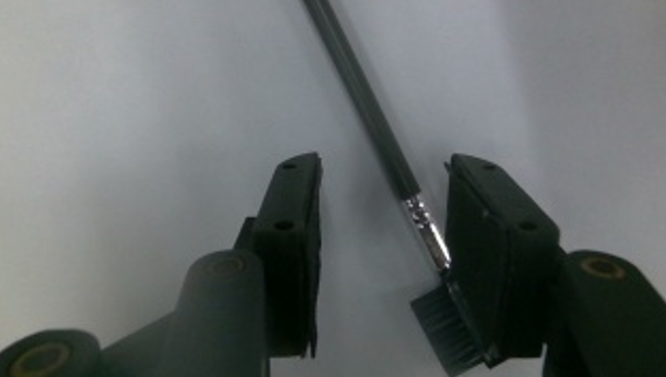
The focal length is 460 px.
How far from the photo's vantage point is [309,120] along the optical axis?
4.73 inches

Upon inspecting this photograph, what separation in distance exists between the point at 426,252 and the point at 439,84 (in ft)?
0.144

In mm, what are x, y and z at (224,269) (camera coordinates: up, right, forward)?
(-12, -16, 70)

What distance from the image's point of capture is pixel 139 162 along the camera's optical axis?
0.128 m

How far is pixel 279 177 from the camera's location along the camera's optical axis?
0.290ft

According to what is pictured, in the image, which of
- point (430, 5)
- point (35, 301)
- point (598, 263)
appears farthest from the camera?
point (35, 301)

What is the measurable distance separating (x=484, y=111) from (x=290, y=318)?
7.1cm

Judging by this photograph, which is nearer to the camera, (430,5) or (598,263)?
(598,263)

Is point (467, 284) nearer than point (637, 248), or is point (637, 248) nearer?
point (467, 284)

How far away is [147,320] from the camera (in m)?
0.136

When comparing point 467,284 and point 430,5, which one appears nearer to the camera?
point 467,284

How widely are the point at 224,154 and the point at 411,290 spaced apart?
0.204ft

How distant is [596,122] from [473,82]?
0.032 m

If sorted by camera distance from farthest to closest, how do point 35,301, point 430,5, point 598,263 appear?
point 35,301
point 430,5
point 598,263

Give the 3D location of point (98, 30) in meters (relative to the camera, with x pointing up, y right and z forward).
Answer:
(0.042, -0.063, 0.123)

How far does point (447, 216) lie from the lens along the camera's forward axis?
93 mm

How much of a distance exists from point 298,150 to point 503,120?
5.3cm

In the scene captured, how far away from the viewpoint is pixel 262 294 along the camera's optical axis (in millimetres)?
65

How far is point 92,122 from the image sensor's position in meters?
0.127

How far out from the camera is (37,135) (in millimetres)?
130

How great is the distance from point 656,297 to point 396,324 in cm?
7.6

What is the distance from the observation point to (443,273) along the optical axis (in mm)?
122

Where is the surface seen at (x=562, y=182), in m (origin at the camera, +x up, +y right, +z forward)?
(0.002, 0.058, 0.115)
